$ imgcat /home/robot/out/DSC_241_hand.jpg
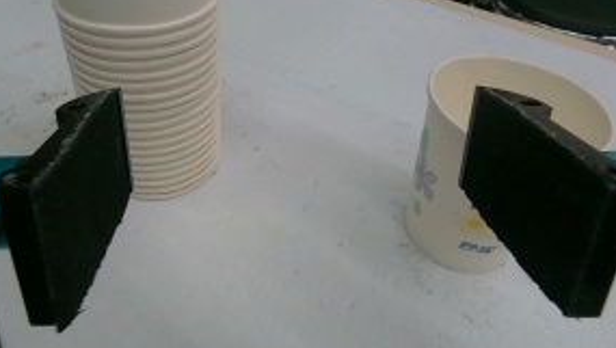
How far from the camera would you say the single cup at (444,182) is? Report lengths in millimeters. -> 204
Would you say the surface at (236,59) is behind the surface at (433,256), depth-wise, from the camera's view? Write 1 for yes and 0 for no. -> 1
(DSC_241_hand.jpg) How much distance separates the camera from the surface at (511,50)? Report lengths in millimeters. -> 399
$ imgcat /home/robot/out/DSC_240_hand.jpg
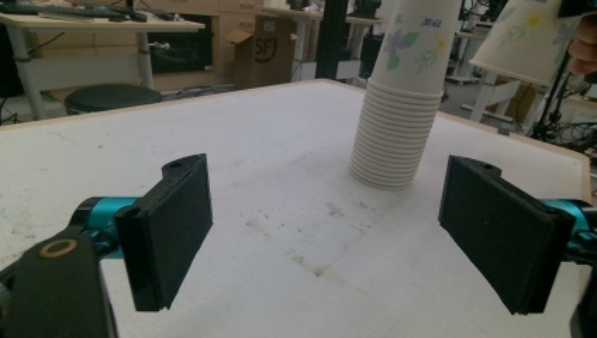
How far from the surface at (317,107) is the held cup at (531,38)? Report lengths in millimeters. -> 324
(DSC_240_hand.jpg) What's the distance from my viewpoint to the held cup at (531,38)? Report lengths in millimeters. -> 255
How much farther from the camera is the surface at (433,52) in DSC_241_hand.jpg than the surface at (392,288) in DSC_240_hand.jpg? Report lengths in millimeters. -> 183
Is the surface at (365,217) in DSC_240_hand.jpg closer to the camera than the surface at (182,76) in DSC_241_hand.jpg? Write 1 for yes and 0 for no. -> 0
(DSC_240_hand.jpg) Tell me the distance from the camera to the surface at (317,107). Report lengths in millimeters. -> 535
